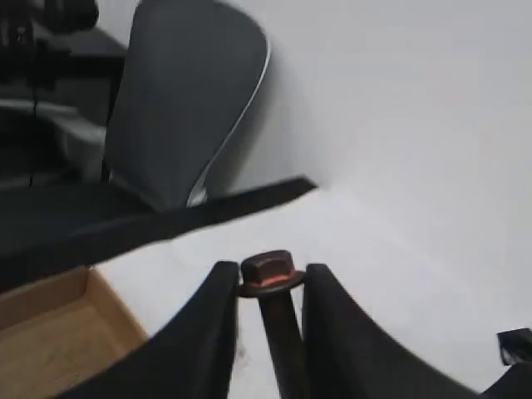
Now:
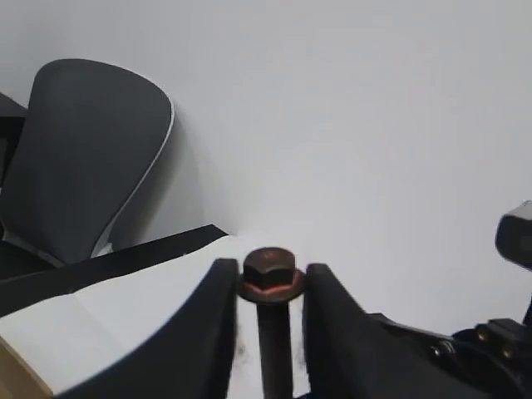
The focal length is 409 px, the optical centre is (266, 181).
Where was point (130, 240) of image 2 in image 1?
[223, 185]
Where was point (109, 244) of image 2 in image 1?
[204, 189]
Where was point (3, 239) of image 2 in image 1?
[109, 181]
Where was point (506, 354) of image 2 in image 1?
out of view
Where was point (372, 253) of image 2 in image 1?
[493, 218]
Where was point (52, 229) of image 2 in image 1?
[154, 172]
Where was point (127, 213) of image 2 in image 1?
[222, 159]
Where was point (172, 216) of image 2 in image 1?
[265, 165]
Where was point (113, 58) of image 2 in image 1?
out of view
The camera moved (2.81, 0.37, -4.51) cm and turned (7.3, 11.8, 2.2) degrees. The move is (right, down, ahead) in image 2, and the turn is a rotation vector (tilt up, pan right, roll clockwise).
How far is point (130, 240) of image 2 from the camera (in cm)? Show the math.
Same point in image 1: (223, 185)
Lens distortion: small
Without the rotation = (223, 185) rotated by (-7.3, -11.8, -2.2) degrees = (135, 242)
Parallax in x = 135 - 130 = 5 px, too small to triangulate
Depth ≈ 111.3 cm
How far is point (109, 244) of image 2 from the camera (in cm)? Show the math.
Same point in image 1: (204, 189)
Lens distortion: small
Without the rotation = (204, 189) rotated by (-7.3, -11.8, -2.2) degrees = (114, 248)
Parallax in x = 114 - 109 = 5 px, too small to triangulate
Depth ≈ 96.8 cm
